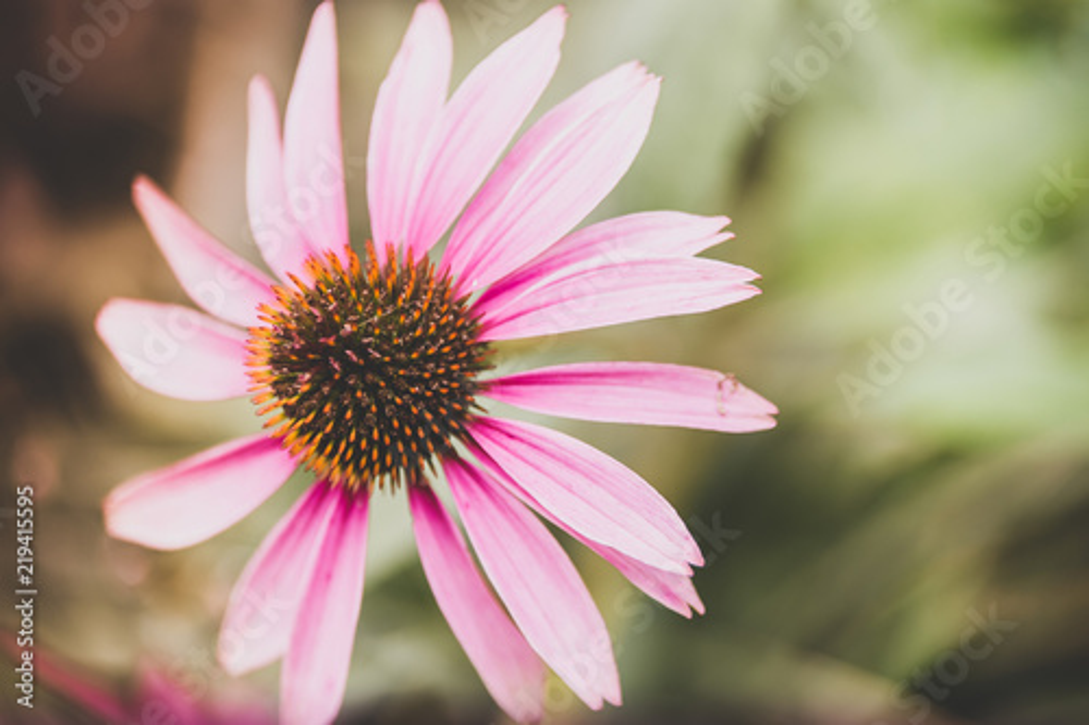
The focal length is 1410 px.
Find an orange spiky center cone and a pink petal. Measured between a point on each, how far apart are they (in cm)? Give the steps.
Orange spiky center cone: pixel (366, 366), depth ≈ 18.3 cm
Pink petal: pixel (639, 395), depth ≈ 17.4 cm
Offset across the image ≈ 3.5 cm
Depth offset = 18.3 − 17.4 = 0.9 cm
Total distance = √(offset across the image² + depth offset²) = √(3.5² + 0.9²) = 3.6 cm
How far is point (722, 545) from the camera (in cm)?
21.8
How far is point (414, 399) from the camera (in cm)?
18.2
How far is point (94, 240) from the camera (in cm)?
21.9
